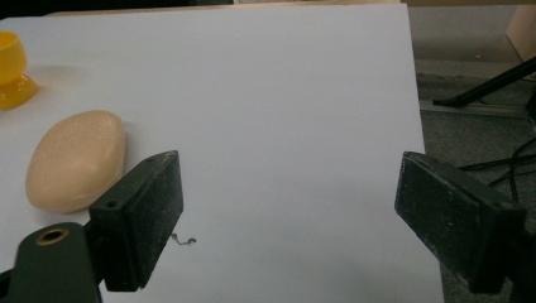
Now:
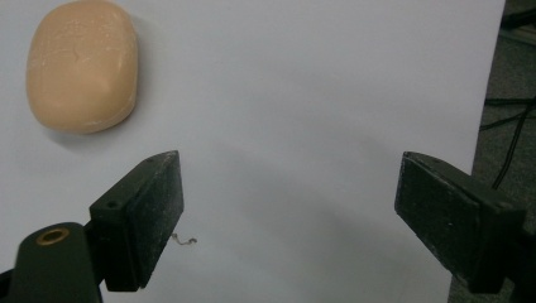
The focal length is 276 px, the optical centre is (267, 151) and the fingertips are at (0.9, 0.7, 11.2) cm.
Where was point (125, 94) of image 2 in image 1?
[112, 169]
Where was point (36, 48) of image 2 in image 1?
[40, 147]
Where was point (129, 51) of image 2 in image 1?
[117, 138]
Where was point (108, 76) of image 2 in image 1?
[98, 157]
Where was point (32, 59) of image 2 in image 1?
[35, 156]
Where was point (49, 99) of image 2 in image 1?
[45, 180]
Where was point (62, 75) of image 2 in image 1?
[58, 161]
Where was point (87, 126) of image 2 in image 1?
[75, 201]
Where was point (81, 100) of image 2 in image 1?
[72, 178]
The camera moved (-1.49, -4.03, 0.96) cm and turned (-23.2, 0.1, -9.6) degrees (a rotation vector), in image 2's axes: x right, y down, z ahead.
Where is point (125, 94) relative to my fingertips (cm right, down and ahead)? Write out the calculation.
In image 1: (112, 169)
Lens distortion: small
Without the rotation = (112, 169) rotated by (23.2, -0.1, 9.6) degrees = (108, 24)
Shift in y = 24 − 94 = -70 px
Pixels from centre = 24 − 151 = -127 px
Depth = (focal length × move down − pixels from centre × move ahead) / shift = (276 × (-4.03) − (-127) × 0.96) / (-70) = (-1112.28 − (-121.92)) / (-70) = -990.36 / (-70) = 14.1 cm
Right of the camera = (x − centre x) × depth / focal length = (125 − 267) × 14.1 / 276 = -7.3 cm
Down from the camera = (y − centre y) × depth / focal length = (94 − 151) × 14.1 / 276 = -2.9 cm
Offset = (right, down, depth) − fingertips = (-7.3, -2.9, 14.1) − (0.9, 0.7, 11.2) = (-8.2, -3.6, 2.9) cm
Would closing now pinch that exact spot? no
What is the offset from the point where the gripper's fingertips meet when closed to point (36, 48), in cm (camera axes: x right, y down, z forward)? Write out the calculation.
In image 1: (40, 147)
Lens distortion: small
Without the rotation = (40, 147) rotated by (23.2, -0.1, 9.6) degrees = (25, -17)
Shift in y = -17 − 48 = -65 px
Pixels from centre = -17 − 151 = -168 px
Depth = (focal length × move down − pixels from centre × move ahead) / shift = (276 × (-4.03) − (-168) × 0.96) / (-65) = (-1112.28 − (-161.28)) / (-65) = -951 / (-65) = 14.6 cm
Right of the camera ≈ -12.4 cm
Down from the camera ≈ -5.5 cm
Offset = (right, down, depth) − fingertips = (-12.4, -5.5, 14.6) − (0.9, 0.7, 11.2) = (-13.3, -6.2, 3.4) cm
Would closing now pinch that exact spot? no
